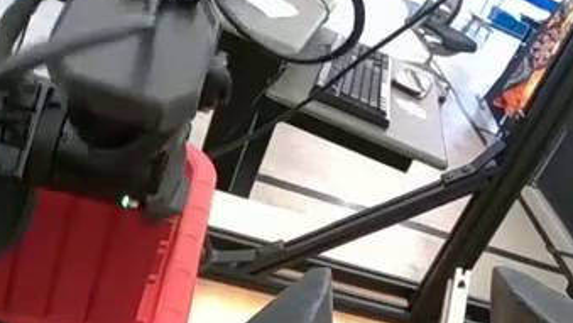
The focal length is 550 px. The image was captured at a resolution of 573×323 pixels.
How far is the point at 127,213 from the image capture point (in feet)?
1.45

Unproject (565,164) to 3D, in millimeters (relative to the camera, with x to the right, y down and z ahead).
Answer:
(1727, 17, 3186)

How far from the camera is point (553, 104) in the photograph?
0.51 m

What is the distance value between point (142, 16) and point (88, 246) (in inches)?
10.37

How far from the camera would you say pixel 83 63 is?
0.762 ft

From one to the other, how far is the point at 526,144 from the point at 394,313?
271 millimetres

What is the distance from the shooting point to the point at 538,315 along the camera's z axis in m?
0.08

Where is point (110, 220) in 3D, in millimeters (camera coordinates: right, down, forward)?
(-134, 47, 446)

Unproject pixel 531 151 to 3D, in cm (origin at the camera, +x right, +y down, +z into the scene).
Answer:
(25.0, -1.1, 53.0)

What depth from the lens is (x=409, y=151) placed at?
1.04m

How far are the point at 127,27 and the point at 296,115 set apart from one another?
2.718 ft

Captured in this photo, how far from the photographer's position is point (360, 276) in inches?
27.33

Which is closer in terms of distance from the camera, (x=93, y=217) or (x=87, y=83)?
(x=87, y=83)

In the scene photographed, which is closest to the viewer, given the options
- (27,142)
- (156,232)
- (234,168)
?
(27,142)

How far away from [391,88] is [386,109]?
17.8 cm

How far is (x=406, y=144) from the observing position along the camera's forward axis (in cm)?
104.1

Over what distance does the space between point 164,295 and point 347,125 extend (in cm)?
79.5

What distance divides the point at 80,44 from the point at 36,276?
0.30 metres

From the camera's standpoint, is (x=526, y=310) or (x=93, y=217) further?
(x=93, y=217)

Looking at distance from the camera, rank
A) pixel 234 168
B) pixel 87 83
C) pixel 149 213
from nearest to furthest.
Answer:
1. pixel 87 83
2. pixel 149 213
3. pixel 234 168

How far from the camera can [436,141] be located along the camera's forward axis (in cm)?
110.3

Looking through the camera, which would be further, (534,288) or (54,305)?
(54,305)

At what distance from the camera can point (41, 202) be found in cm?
43.5
